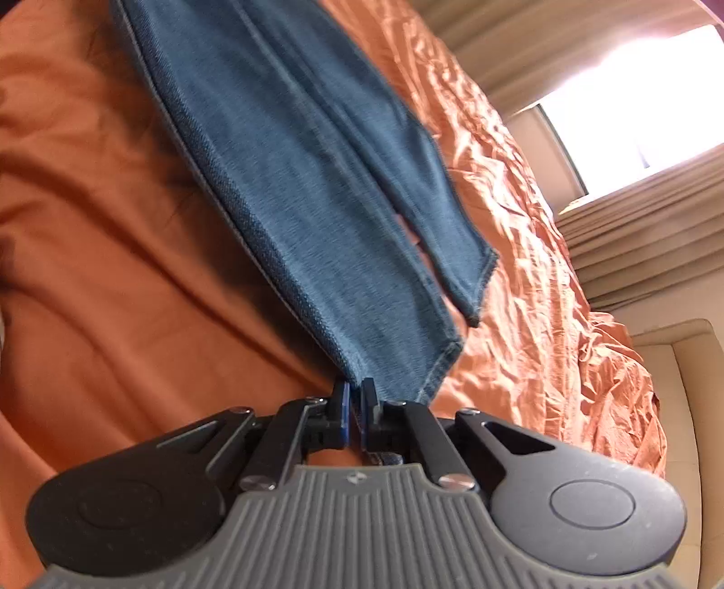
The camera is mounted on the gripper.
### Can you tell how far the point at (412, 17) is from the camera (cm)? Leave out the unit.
72.0

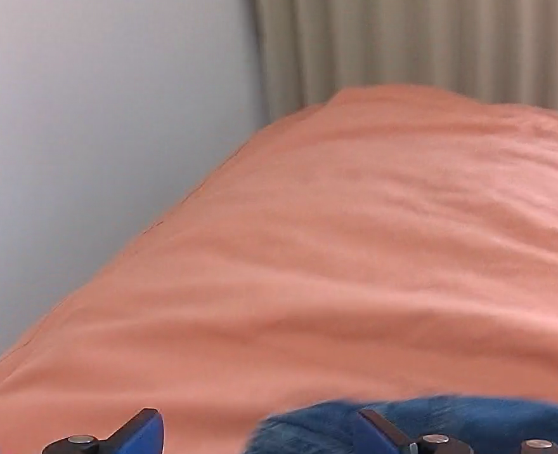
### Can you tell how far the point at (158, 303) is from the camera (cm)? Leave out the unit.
38.7

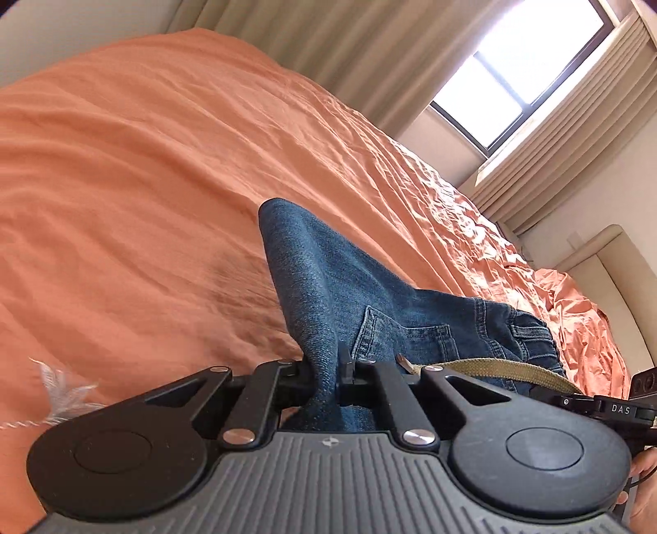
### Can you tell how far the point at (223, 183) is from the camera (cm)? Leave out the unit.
33.2

